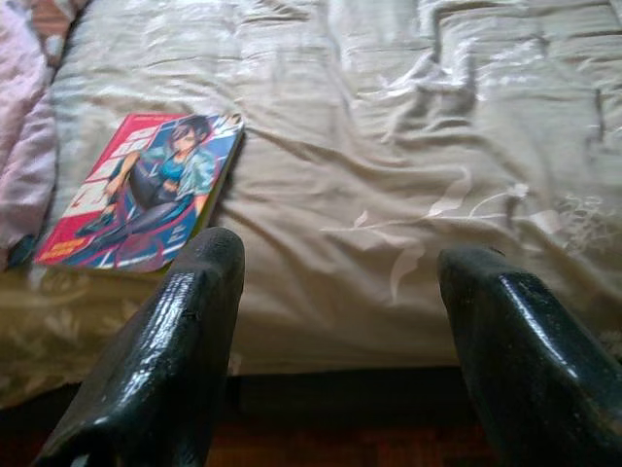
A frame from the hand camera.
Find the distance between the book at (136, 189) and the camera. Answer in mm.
390 mm
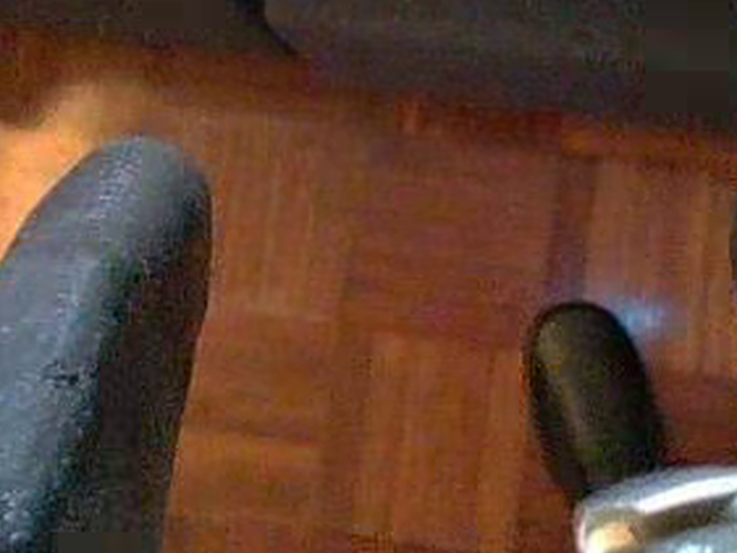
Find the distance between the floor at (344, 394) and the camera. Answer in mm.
708 mm
